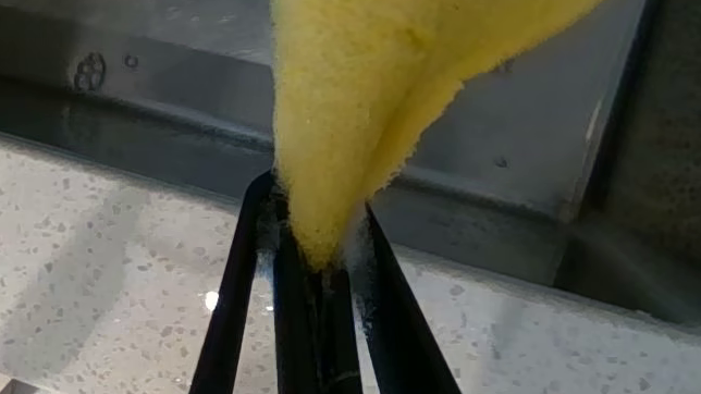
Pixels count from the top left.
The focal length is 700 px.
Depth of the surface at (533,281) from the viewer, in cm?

About 27.5 cm.

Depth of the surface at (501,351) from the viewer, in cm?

About 26.4 cm.

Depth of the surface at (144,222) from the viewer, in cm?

About 27.5 cm.

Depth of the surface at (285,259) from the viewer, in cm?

About 10.0 cm.

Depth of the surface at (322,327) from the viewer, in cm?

About 9.5 cm.

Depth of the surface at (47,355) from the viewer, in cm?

About 28.4 cm.

